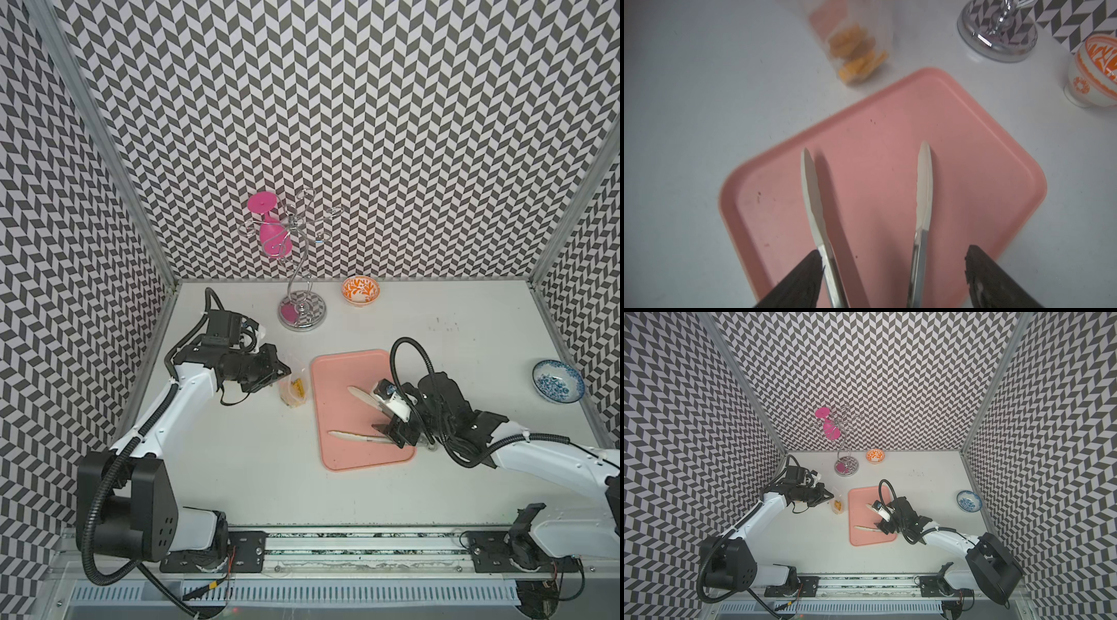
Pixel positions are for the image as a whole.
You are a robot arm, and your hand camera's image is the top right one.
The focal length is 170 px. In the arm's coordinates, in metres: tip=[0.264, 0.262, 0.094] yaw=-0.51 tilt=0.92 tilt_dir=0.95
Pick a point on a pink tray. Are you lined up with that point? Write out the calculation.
Pink tray: at (984, 165)
Where the gripper would land if lowered straight down: (874, 255)
Error right in the picture ≈ 0.141 m
Error up in the picture ≈ 0.096 m
Picture right, in the arm's axes = (cos(yaw), sin(yaw)) = (cos(-0.51), sin(-0.51)) = (0.873, -0.488)
Picture up, in the arm's axes = (-sin(yaw), cos(yaw)) = (0.488, 0.873)
Move = error right × picture right + error up × picture up = 0.141 × (0.873, -0.488) + 0.096 × (0.488, 0.873) = (0.170, 0.015) m
Target = tip + move = (0.264, 0.262) + (0.170, 0.015) = (0.434, 0.277) m
Distance to move = √(0.170² + 0.015²) = 0.171 m
Lined up (within 0.02 m)? 0.171 ≥ 0.02, so no
